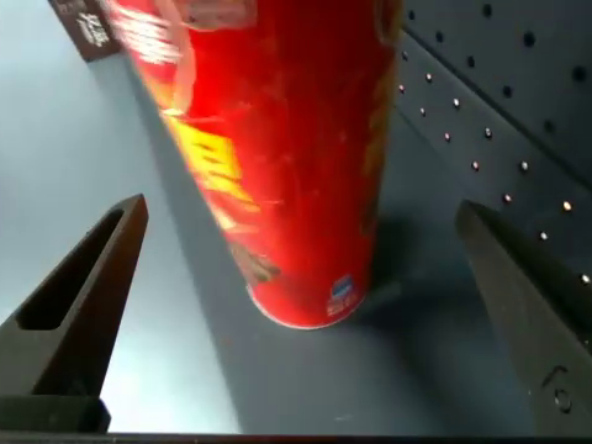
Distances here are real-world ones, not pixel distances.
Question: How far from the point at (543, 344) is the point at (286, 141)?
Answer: 2.9 inches

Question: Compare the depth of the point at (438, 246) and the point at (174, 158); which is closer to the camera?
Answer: the point at (438, 246)

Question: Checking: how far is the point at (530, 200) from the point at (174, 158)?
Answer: 9.1 inches

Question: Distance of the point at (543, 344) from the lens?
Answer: 3.3 inches

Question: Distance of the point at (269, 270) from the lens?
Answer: 6.4 inches

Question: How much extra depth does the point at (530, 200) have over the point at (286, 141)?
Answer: 3.7 inches

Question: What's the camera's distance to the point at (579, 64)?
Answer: 5.9 inches

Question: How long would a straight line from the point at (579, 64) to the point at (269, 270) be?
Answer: 5.4 inches

